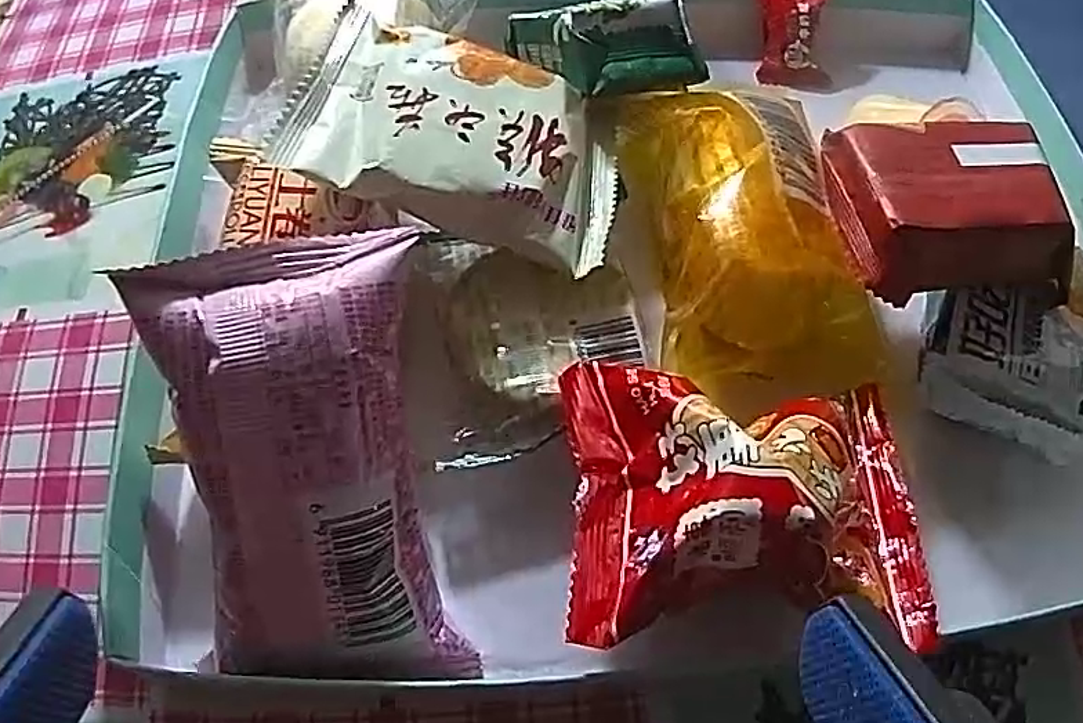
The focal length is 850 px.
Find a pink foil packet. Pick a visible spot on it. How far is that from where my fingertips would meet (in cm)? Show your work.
Where the fingertips would meet: pixel (449, 578), depth ≈ 12.9 cm
Pink foil packet: pixel (276, 347), depth ≈ 16.0 cm
Forward = object depth - fingertip depth = 16.0 - 12.9 = 3.1 cm
Right of the fingertips ≈ -3.3 cm
Down from the fingertips ≈ -3.6 cm
Distance = √(forward² + right² + down²) = √(3.1² + (-3.3)² + (-3.6)²) = 5.8 cm
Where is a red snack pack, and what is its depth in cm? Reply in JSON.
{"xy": [790, 4], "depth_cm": 27.4}
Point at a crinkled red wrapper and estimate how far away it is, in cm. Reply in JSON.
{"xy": [691, 503], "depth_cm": 15.8}
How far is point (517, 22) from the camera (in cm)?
27.3
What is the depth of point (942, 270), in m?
0.18
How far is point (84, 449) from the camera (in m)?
0.23
